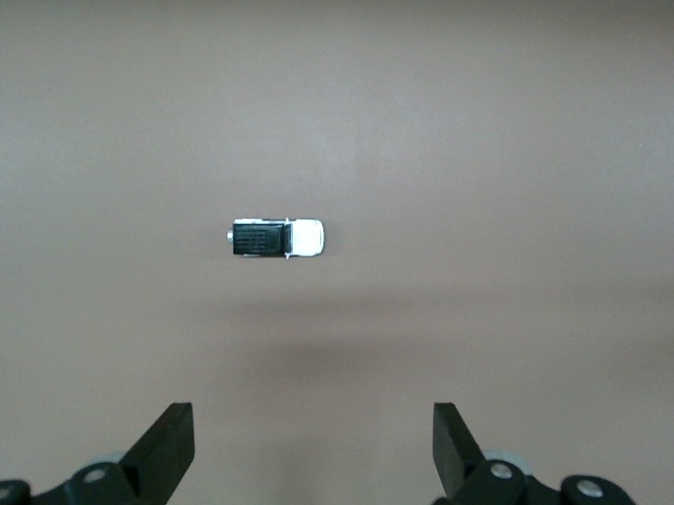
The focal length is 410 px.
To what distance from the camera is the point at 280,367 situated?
625 mm

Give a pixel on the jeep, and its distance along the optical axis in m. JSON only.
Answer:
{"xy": [277, 237], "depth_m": 0.561}

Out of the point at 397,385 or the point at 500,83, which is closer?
the point at 500,83

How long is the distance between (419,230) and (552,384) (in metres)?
0.321

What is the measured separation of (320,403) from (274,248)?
0.256 meters

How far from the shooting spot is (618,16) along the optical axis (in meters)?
0.566

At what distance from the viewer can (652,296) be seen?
616 millimetres

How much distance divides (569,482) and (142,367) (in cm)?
64.6

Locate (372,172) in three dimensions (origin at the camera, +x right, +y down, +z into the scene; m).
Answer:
(0.046, -0.123, 0.590)

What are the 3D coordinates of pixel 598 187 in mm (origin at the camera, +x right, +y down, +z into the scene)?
(380, -102, 595)

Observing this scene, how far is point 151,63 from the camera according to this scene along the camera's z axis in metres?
0.568

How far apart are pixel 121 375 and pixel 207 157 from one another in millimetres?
360

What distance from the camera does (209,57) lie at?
56.8 centimetres

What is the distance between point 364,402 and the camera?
63.3cm

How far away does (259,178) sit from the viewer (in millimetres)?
590

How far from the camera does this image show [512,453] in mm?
646

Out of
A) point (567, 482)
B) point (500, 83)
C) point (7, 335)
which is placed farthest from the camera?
point (7, 335)

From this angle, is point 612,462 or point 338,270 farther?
point 612,462
